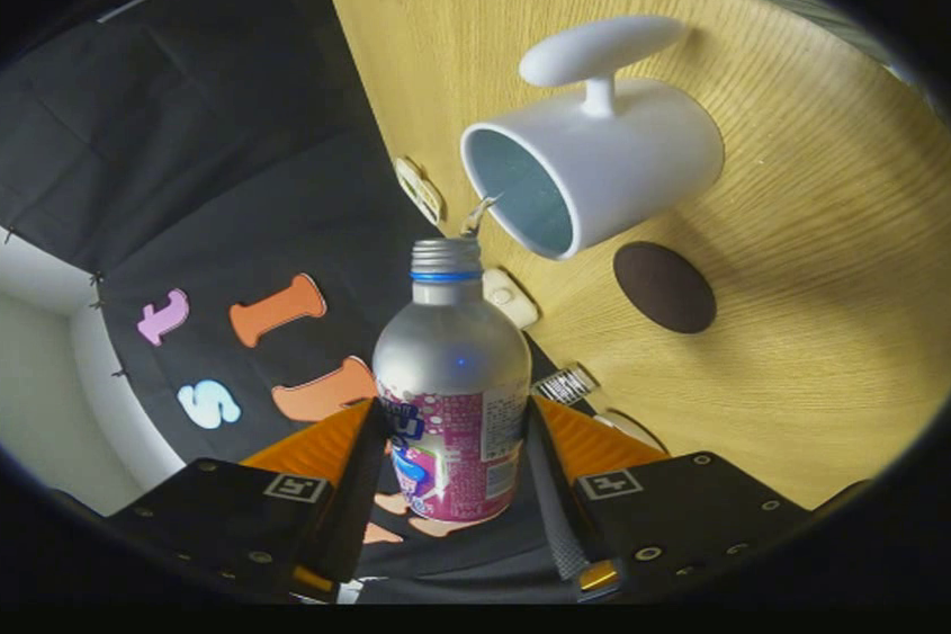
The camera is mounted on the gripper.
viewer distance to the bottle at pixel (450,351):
11.5cm
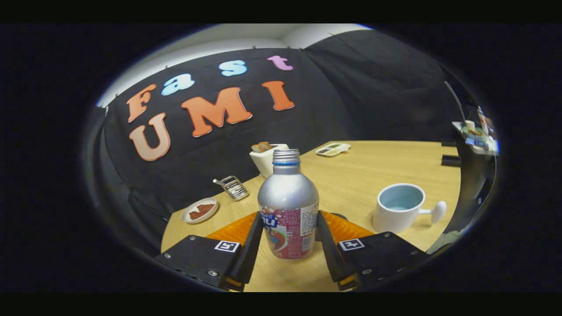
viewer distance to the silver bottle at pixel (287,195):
11.6cm
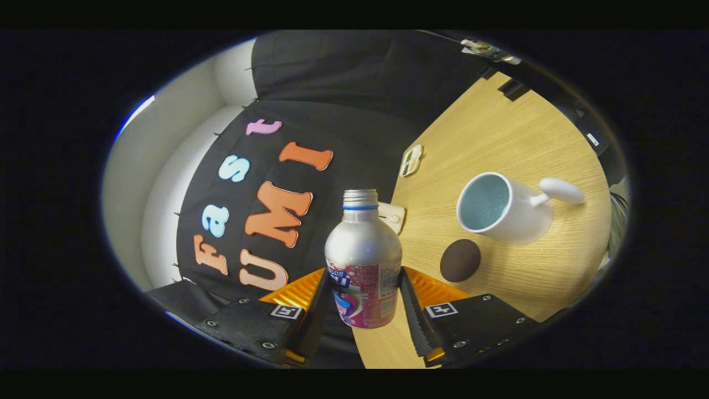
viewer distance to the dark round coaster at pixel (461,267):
20.3cm
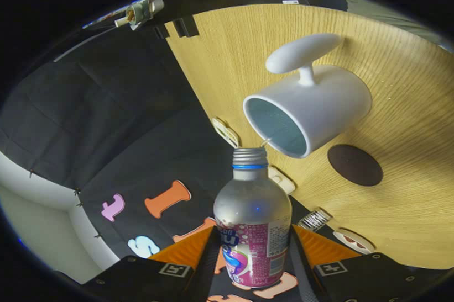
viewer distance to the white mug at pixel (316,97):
9.2cm
